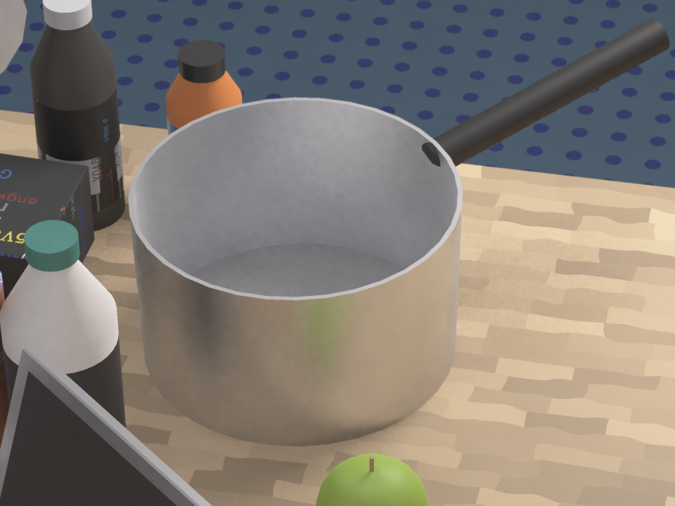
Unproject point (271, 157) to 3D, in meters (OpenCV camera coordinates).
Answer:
(-0.042, -0.060, 1.907)

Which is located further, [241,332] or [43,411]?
[241,332]

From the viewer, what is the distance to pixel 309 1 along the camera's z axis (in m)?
3.282

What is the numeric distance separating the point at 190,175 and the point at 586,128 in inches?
49.54

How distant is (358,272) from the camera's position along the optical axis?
1.925 m

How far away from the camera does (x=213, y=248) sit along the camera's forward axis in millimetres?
1929

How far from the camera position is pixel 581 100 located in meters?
3.130

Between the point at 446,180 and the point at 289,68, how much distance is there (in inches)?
53.47

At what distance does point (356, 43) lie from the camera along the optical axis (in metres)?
3.218

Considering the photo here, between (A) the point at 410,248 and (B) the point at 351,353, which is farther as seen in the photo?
(A) the point at 410,248

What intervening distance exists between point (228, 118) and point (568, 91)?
21.1cm

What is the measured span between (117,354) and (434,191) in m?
0.253

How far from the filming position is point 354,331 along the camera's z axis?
1.752 metres

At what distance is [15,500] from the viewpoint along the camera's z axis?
61.88 inches

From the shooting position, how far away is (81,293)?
66.27 inches

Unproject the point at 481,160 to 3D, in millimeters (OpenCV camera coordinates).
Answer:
(146, -93, 3051)

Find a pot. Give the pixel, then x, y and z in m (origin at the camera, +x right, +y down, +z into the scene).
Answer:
[313,235], at (-0.015, -0.011, 1.945)

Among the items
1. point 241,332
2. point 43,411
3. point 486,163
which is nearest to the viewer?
point 43,411
